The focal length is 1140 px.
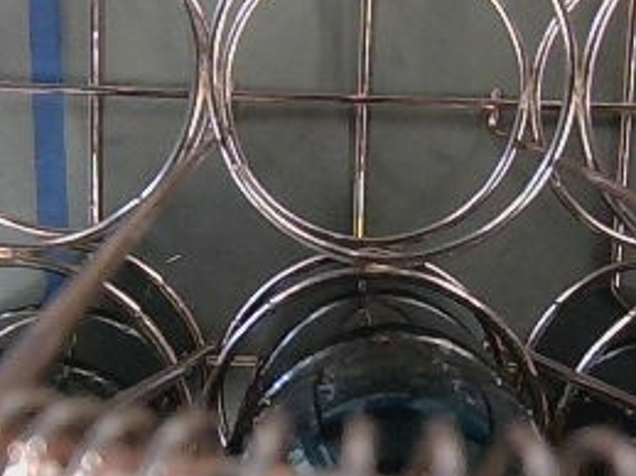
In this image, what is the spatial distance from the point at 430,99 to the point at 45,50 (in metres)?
0.127

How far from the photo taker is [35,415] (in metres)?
0.072

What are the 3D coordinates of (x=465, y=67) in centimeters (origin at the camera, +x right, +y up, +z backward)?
(4.9, 5.6, -37.8)

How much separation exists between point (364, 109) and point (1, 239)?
0.128 metres

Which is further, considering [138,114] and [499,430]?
[138,114]

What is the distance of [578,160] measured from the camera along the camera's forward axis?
37.5cm

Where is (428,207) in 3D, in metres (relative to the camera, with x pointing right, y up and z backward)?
(0.037, 0.010, -0.382)

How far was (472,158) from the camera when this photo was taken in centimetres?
38.1

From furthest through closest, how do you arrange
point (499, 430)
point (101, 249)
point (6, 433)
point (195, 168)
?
point (195, 168), point (101, 249), point (499, 430), point (6, 433)

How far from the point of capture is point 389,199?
382mm

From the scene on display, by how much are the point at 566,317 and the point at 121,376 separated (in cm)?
15.8

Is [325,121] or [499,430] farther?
[325,121]

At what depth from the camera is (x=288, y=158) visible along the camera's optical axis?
0.381 metres

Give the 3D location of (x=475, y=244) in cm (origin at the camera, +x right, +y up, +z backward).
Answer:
(5.2, -0.2, -37.8)

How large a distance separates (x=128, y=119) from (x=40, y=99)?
29 mm

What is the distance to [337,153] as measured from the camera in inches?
14.99

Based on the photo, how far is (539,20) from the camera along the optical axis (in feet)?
1.239

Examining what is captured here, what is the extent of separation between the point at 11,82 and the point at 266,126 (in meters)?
0.084

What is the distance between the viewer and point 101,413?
7.3 cm

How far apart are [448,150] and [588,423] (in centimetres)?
13.3

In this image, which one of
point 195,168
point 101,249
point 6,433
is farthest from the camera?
point 195,168

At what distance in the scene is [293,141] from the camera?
0.381 meters
